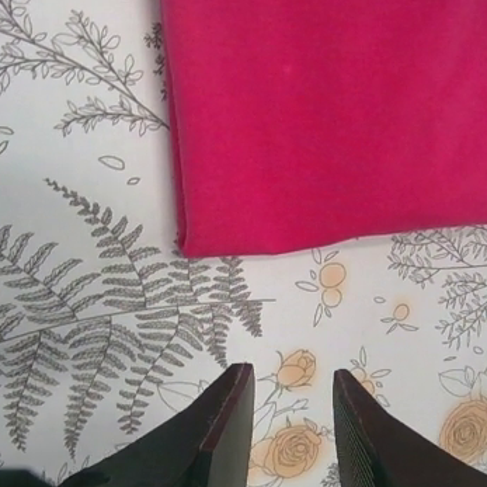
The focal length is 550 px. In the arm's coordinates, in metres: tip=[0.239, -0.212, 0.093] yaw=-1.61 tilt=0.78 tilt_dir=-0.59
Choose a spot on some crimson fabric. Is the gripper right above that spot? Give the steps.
Crimson fabric: at (350, 104)
Going straight down, the gripper lands at: (199, 317)
Error right in the image ≈ 0.059 m
Error up in the image ≈ 0.082 m
Image right, in the arm's axes = (cos(yaw), sin(yaw)) = (cos(-1.61), sin(-1.61)) = (-0.039, -0.999)
Image up, in the arm's axes = (-sin(yaw), cos(yaw)) = (0.999, -0.039)
Move = error right * image right + error up * image up = 0.059 * (-0.039, -0.999) + 0.082 * (0.999, -0.039) = (0.080, -0.062) m
Target = tip + move = (0.239, -0.212) + (0.080, -0.062) = (0.319, -0.274) m
Length of the move = sqrt(0.080^2 + (-0.062)^2) = 0.101 m
Lined up (within 0.02 m)? 0.101 >= 0.02, so no
